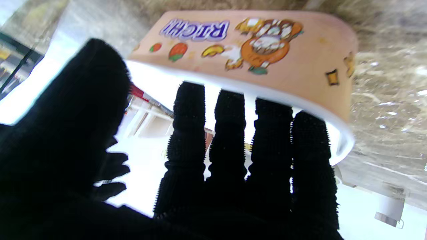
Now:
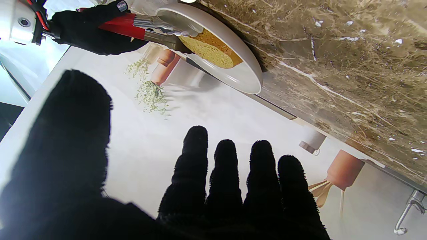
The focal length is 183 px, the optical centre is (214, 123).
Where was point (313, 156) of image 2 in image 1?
[395, 228]
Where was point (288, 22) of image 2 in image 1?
[394, 145]
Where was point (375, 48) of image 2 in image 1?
out of view
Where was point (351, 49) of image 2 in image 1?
out of view
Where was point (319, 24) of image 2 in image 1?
out of view
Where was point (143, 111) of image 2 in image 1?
hidden
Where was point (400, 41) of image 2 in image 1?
out of view
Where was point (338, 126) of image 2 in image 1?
out of view
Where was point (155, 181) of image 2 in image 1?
out of view
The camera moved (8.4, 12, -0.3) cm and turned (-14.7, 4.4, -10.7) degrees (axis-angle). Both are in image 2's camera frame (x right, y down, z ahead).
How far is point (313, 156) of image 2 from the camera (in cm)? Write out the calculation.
In image 1: (395, 228)
Lens distortion: too large to triangulate
Depth ≈ 57.7 cm
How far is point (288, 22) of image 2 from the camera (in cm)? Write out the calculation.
In image 1: (394, 145)
Lens distortion: small
Corrected for the turn = (394, 145) rotated by (14.7, -4.4, 10.7) degrees = (363, 127)
Parallax in y = 127 − 22 = 105 px
Pixels from centre = 127 − 123 = 4 px
Depth = (focal length × move down − pixels from centre × move ahead) / parallax = (183 × 12 − 4 × (-0.3)) / 105 = (2196 − (-1.2)) / 105 = 2197.2 / 105 = 20.9 cm
